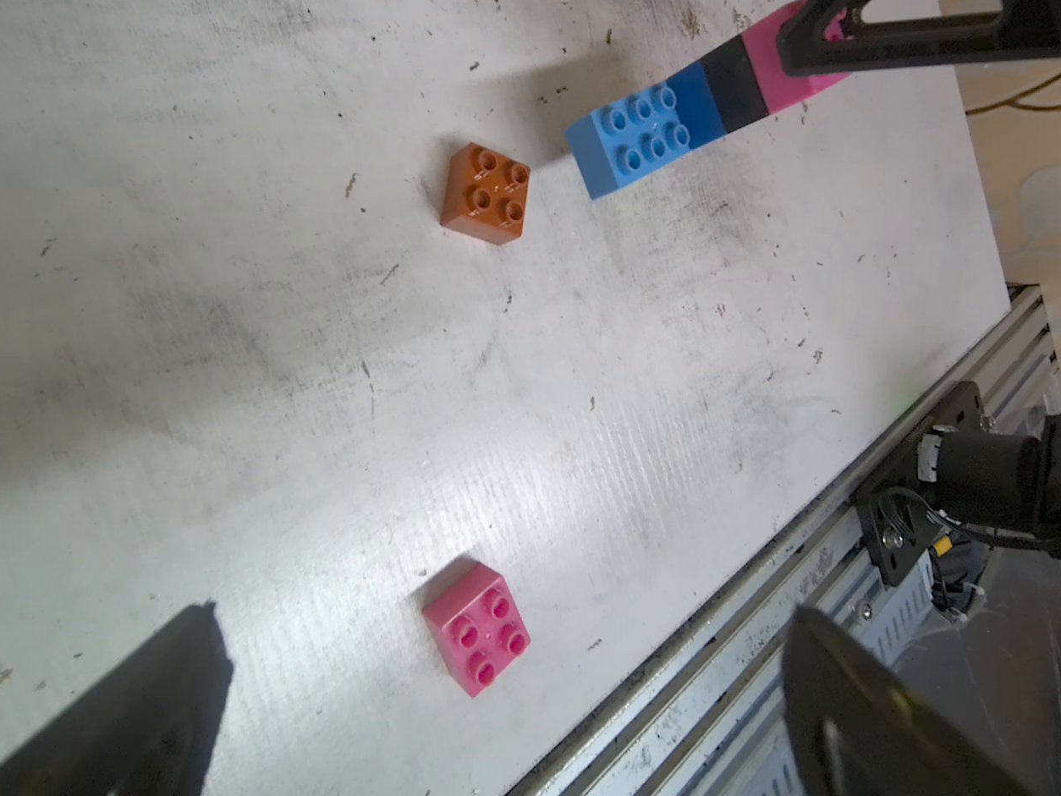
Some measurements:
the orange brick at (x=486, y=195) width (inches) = 1.3
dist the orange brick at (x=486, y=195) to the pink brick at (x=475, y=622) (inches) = 6.4
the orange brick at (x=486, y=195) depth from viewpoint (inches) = 9.4
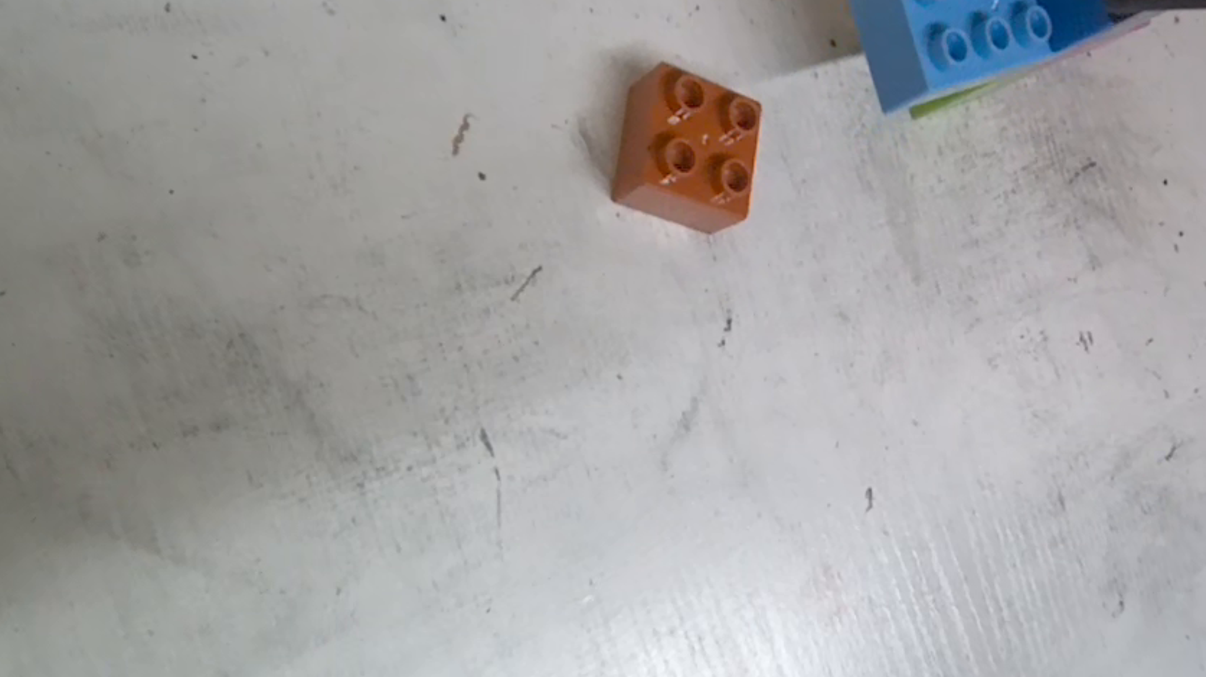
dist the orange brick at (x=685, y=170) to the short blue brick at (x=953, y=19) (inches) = 3.1
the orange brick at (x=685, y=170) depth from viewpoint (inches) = 9.6
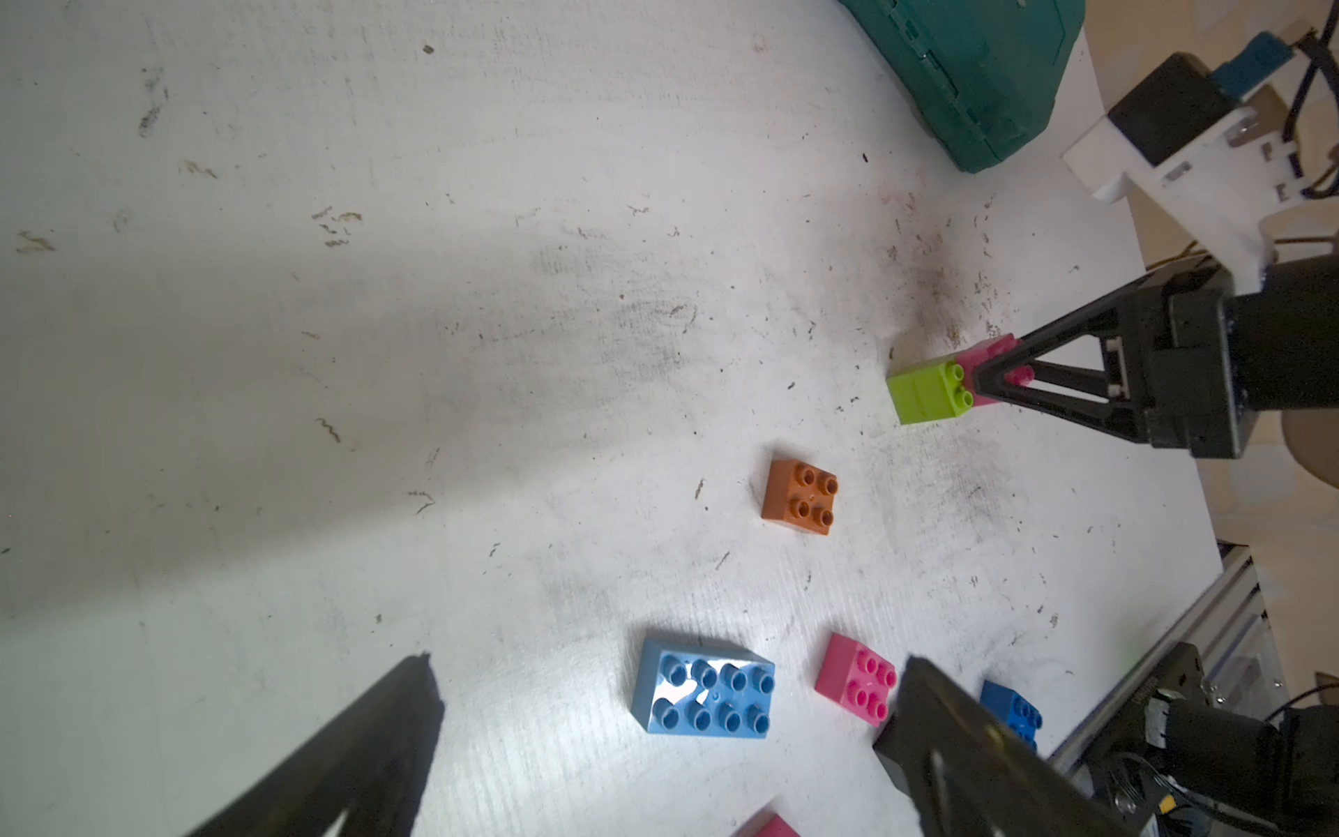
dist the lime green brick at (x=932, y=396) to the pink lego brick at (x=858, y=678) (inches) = 6.5
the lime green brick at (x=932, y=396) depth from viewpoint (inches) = 11.7
